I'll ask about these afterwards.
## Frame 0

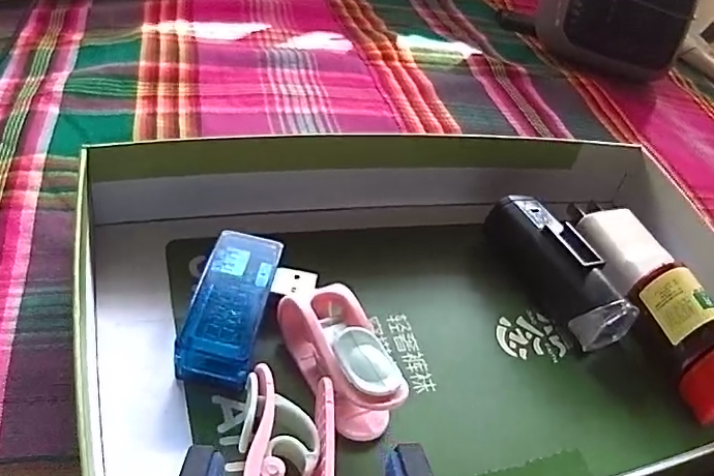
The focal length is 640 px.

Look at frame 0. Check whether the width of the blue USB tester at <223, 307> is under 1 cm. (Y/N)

N

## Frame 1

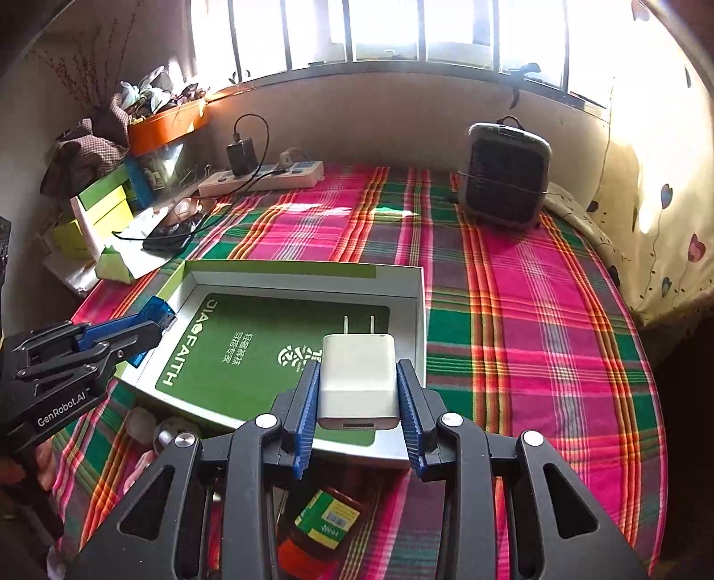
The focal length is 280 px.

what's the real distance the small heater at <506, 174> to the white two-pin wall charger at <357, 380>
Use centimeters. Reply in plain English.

Measured point to point, the small heater at <506, 174> and the white two-pin wall charger at <357, 380> are 30.4 cm apart.

